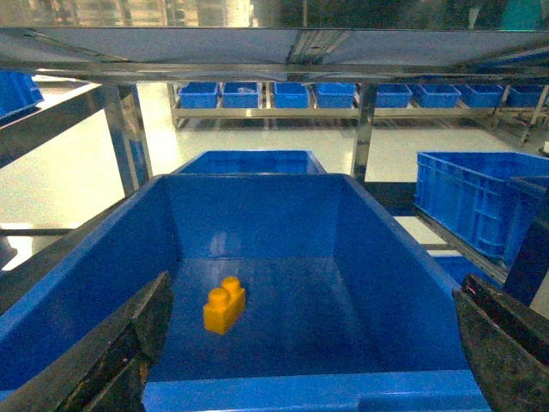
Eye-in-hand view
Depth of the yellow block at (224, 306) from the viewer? 471 millimetres or so.
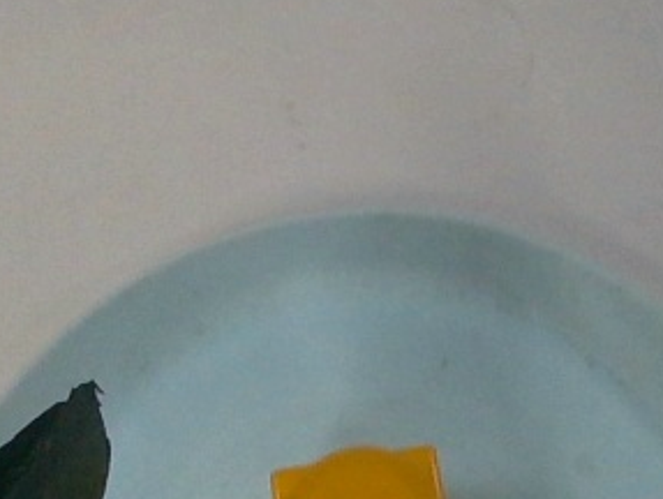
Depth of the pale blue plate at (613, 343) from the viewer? 207 millimetres or so.
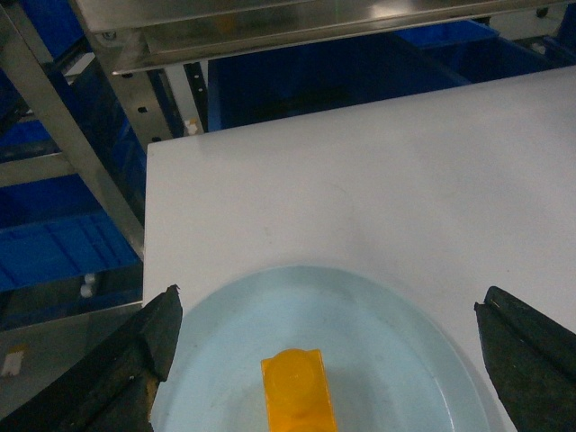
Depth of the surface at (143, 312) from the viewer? 86 millimetres or so.
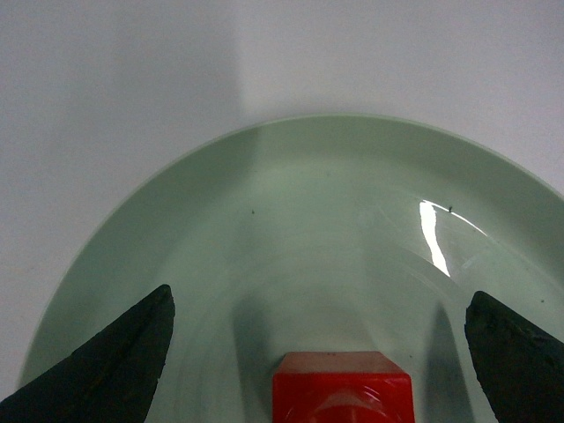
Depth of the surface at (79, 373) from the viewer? 67 millimetres or so.
